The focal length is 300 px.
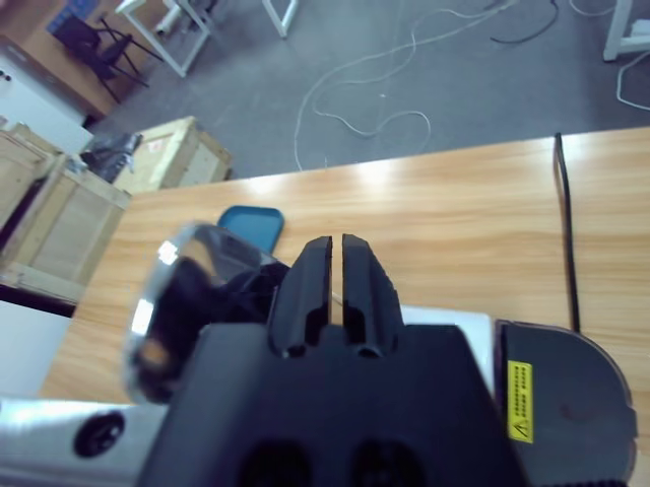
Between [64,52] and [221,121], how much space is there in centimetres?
234.8

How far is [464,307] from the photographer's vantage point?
37.8cm

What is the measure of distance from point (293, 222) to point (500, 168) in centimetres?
34.6

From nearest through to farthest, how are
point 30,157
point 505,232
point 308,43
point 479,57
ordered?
point 505,232 < point 30,157 < point 479,57 < point 308,43

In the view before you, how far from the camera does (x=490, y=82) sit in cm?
144.9

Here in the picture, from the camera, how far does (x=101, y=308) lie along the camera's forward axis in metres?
0.698

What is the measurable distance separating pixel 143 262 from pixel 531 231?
2.521ft

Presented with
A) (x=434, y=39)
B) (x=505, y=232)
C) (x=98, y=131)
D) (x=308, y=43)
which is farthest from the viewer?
(x=98, y=131)

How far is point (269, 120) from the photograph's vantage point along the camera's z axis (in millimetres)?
2106

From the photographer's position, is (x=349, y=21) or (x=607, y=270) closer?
(x=607, y=270)

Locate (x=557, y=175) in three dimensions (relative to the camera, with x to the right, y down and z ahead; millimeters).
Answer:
(298, -110, 398)

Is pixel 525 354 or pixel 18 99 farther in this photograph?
pixel 18 99

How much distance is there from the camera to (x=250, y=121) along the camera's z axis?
2207 millimetres

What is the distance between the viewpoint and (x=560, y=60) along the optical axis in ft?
4.391

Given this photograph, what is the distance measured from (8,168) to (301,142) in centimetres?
137.4

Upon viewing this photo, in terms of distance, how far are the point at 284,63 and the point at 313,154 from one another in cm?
112.4

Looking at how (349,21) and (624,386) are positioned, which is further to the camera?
(349,21)

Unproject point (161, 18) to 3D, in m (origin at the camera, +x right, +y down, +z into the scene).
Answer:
(-1.981, -2.765, 3.414)

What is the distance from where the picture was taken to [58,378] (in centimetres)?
66.0

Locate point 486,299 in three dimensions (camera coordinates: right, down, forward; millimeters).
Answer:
(189, 52, 371)

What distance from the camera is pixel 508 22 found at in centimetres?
156.8

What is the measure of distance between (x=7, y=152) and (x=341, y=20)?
7.391 ft

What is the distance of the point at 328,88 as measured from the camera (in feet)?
6.479
